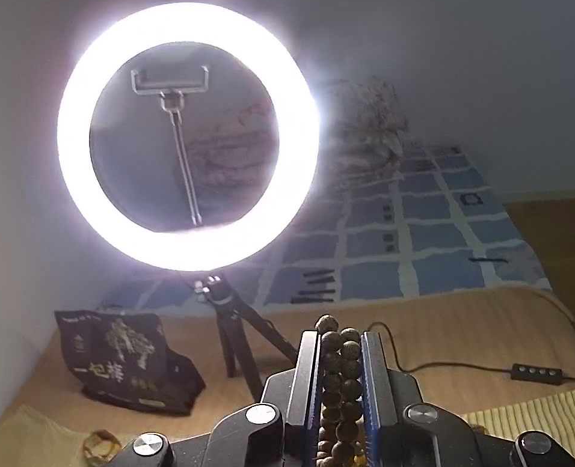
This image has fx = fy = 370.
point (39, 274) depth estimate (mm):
681
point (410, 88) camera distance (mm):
1359
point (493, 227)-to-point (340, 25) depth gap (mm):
570
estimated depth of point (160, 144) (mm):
324
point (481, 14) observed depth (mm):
1142
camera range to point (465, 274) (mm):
602
